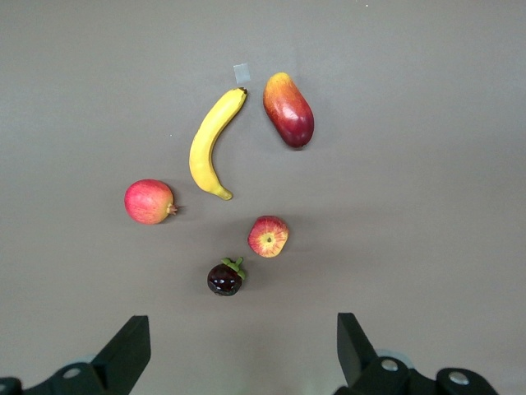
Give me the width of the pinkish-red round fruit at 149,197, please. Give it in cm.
Just about 8 cm.
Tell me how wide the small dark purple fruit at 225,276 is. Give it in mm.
Around 65 mm, I'd say.
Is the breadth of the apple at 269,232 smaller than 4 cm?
no
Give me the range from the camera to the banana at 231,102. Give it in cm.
It's 51 cm away.
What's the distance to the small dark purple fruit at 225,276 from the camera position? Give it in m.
It's about 0.55 m away.
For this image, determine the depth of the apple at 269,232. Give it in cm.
About 53 cm.
